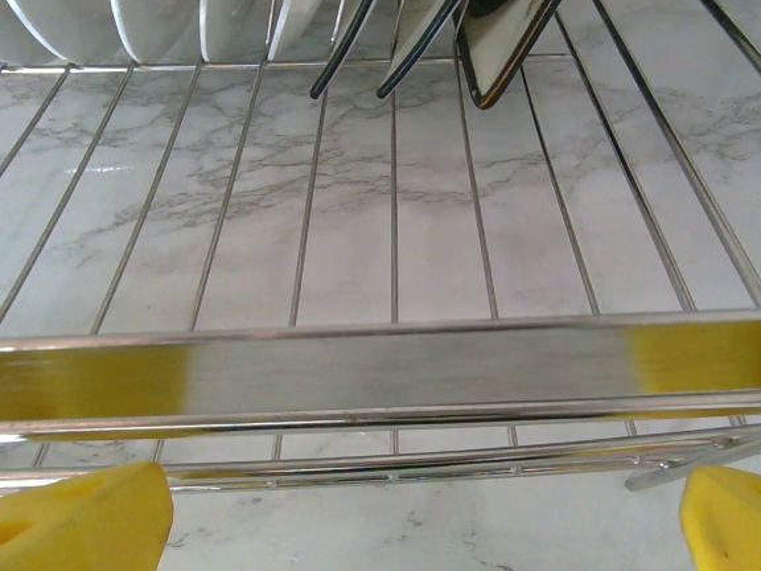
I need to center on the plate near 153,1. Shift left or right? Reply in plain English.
The plate near 153,1 lies to the gripper's left.
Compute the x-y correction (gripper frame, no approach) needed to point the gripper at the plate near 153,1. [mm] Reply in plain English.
Aligning the claw with the plate near 153,1 in the gripper frame takes 111 millimeters to the left and 91 millimeters up.
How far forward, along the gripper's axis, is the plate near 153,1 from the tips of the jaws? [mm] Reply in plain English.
In the pointing direction, the distance still to close between the jaws and the plate near 153,1 is 166 millimeters.
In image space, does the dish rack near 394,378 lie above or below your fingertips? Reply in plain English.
In the photo, the dish rack near 394,378 is above the fingertips.
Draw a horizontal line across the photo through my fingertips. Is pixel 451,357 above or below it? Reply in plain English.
Pixel 451,357 appears above the fingertips in the photo.
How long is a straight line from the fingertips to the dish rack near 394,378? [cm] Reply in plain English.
Distance from the claw tips to the dish rack near 394,378 is estimated at 4.9 centimeters.
